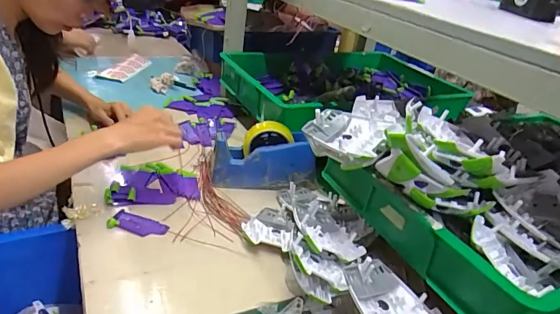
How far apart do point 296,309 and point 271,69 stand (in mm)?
798

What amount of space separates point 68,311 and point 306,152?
51.7cm

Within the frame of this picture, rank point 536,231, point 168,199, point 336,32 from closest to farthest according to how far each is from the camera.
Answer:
point 536,231 → point 168,199 → point 336,32

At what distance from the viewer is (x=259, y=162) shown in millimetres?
773

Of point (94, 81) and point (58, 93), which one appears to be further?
point (94, 81)

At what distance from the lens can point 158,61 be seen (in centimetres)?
132.4

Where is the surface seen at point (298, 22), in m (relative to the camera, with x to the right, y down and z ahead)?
(0.057, -0.429, 1.302)

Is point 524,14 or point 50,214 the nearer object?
point 524,14

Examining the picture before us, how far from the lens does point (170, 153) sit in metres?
0.84

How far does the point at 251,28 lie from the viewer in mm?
1146

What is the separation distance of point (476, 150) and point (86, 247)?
0.54 metres

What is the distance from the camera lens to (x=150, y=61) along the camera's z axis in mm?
1334

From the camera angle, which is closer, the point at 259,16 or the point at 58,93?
the point at 58,93

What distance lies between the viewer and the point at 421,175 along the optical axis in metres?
0.47

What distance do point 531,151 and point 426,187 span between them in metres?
0.21

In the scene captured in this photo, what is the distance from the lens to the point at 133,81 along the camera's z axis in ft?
3.96

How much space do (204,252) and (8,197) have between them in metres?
0.28

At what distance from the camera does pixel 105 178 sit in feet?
2.45

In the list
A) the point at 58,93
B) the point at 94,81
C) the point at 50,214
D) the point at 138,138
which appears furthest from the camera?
the point at 94,81

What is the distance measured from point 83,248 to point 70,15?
398 millimetres

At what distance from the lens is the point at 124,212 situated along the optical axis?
0.66 metres

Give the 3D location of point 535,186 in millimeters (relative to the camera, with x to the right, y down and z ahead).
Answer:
(330, 38, 542)

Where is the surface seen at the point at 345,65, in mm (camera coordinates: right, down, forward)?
(196, -275, 1241)
